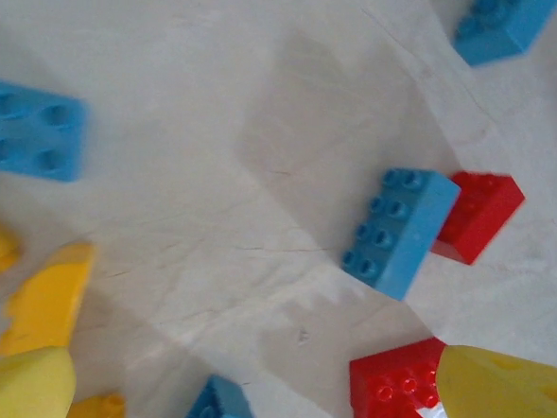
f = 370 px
How far is the red brick @ (392, 395) laterally from where the fingertips are?
A) right: 3.1 inches B) left: 3.1 inches
A
How far is the blue brick @ (213, 417) laterally from where the fingertips are, in inches?
left: 0.8 inches
up or down in the cam view to aim at the blue brick @ (213, 417)
A) down B) up
A
how far ahead along the gripper direction is the blue brick @ (213, 417)
A) 2.0 inches B) 4.0 inches
A
